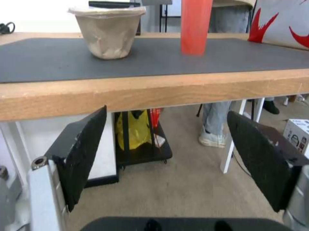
### Next, the distance between pixel (247, 190) and the tall red drink cup located at (196, 26). [inches] Reply in plain English.
A string stretched from pixel (247, 190) to the tall red drink cup located at (196, 26) would measure 40.3 inches.

### How far off is the tall red drink cup located at (196, 26) from whoever took this picture, in inches? Reply in plain English.
In this image, the depth of the tall red drink cup located at (196, 26) is roughly 12.6 inches.

### As seen in the photo, which lies farther from the camera: pixel (45, 70) or pixel (108, 177)? Reply in plain English.
When pixel (45, 70) and pixel (108, 177) are compared by camera distance, the farther is pixel (108, 177).

### From the camera, how far is pixel (247, 190), in inches? Reply in plain English.
Pixel (247, 190) appears at a camera distance of 40.3 inches.

### Pixel (177, 183) closer than 71 inches to the lens? Return a boolean.
True

### For this image, determine the depth of pixel (234, 128). [inches] Reply in plain English.
Pixel (234, 128) sits 4.4 inches from the camera.

### Who's closer to the camera, pixel (195, 202) or pixel (210, 64)? Reply in plain English.
When pixel (195, 202) and pixel (210, 64) are compared by distance to the camera, the closer is pixel (210, 64).

### How far does pixel (177, 183) sit from pixel (234, 128), in inches? Reply in plain English.
The 3D distance between pixel (234, 128) and pixel (177, 183) comes to 39.8 inches.

